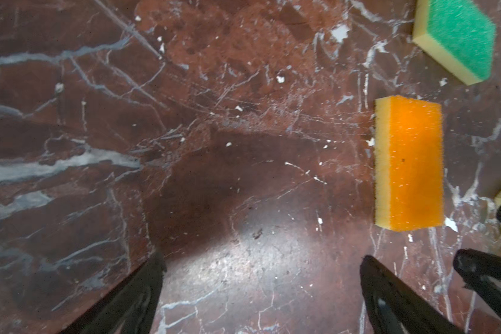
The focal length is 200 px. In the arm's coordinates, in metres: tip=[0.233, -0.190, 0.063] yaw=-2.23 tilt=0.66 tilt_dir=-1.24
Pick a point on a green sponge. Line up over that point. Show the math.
Green sponge: pixel (454, 31)
Spot straight below the gripper: (231, 234)
Error right in the image ~ 0.239 m
Error up in the image ~ 0.184 m
Image right, in the arm's axes = (cos(yaw), sin(yaw)) = (cos(-2.23), sin(-2.23)) = (-0.612, -0.790)
Image up, in the arm's axes = (-sin(yaw), cos(yaw)) = (0.790, -0.612)
Move = error right * image right + error up * image up = 0.239 * (-0.612, -0.790) + 0.184 * (0.790, -0.612) = (-0.001, -0.301) m
New position = tip + move = (0.233, -0.190) + (-0.001, -0.301) = (0.232, -0.491) m
Length of the move = sqrt((-0.001)**2 + (-0.301)**2) = 0.301 m
Lined up before the move (within 0.02 m)? 0.301 >= 0.02, so no
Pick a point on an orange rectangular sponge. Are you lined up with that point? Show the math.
Orange rectangular sponge: pixel (408, 119)
Spot straight below the gripper: (231, 234)
Error right in the image ~ 0.160 m
Error up in the image ~ 0.085 m
Image right, in the arm's axes = (cos(yaw), sin(yaw)) = (cos(-2.23), sin(-2.23)) = (-0.612, -0.790)
Image up, in the arm's axes = (-sin(yaw), cos(yaw)) = (0.790, -0.612)
Move = error right * image right + error up * image up = 0.160 * (-0.612, -0.790) + 0.085 * (0.790, -0.612) = (-0.031, -0.178) m
New position = tip + move = (0.233, -0.190) + (-0.031, -0.178) = (0.202, -0.368) m
Length of the move = sqrt((-0.031)**2 + (-0.178)**2) = 0.181 m
Lined up (within 0.02 m)? 0.181 >= 0.02, so no
